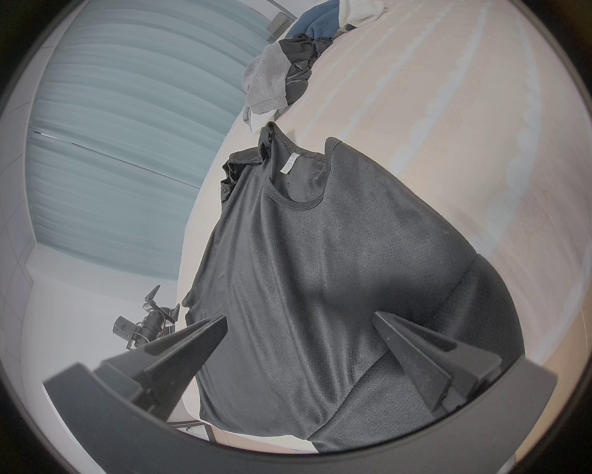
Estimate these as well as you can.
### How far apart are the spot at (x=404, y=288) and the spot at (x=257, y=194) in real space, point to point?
Straight line: 21.8 centimeters.

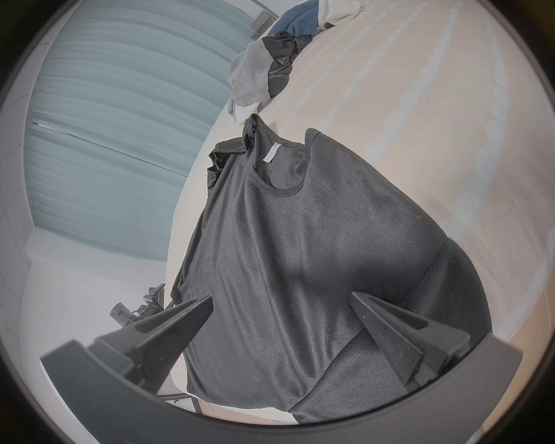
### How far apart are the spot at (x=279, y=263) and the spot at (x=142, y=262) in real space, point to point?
Straight line: 281.1 centimeters.

